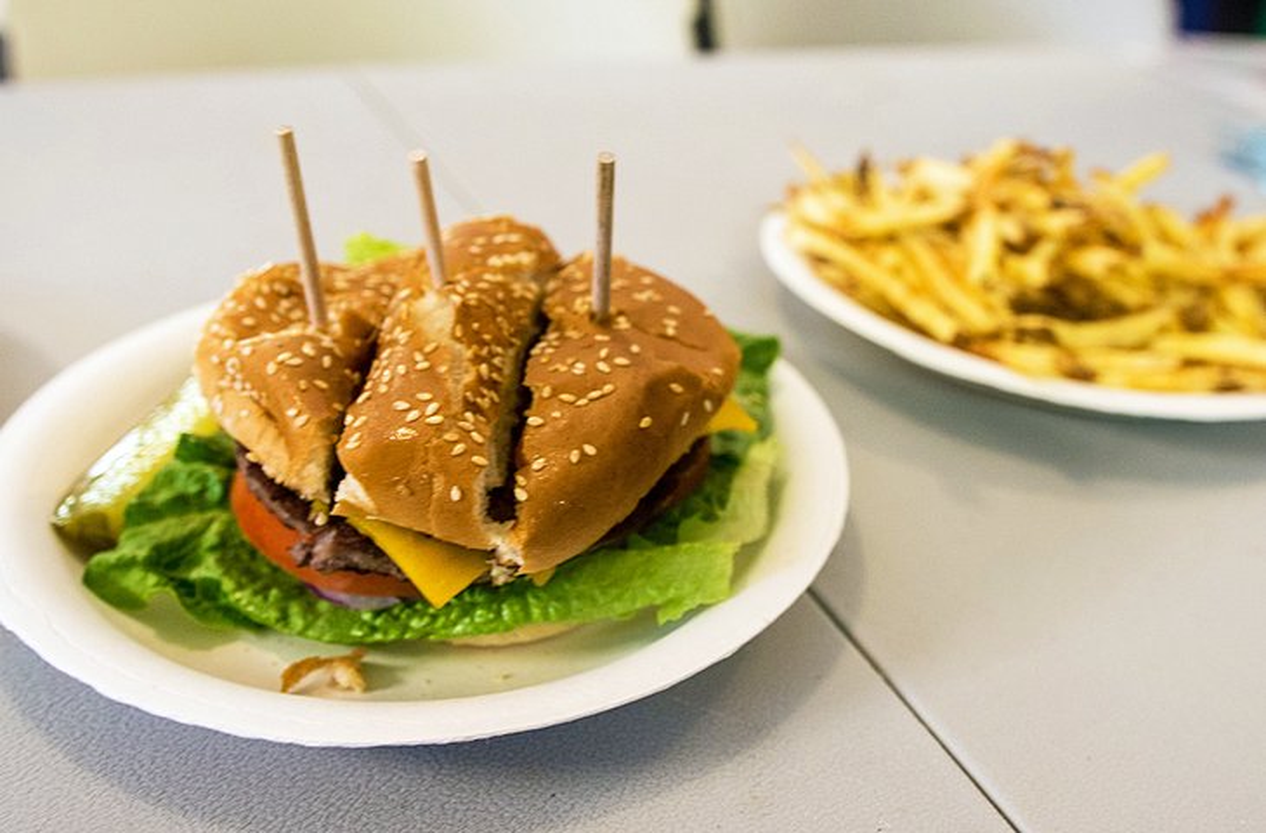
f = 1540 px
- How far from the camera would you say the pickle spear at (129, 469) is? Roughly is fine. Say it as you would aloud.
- Four hundred twenty-four millimetres
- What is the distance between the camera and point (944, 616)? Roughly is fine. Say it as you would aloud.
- Four hundred twenty-nine millimetres
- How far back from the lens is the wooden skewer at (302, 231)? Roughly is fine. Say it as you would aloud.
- Three hundred ninety-four millimetres
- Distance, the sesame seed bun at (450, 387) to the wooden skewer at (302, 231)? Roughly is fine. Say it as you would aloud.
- Fifty-seven millimetres
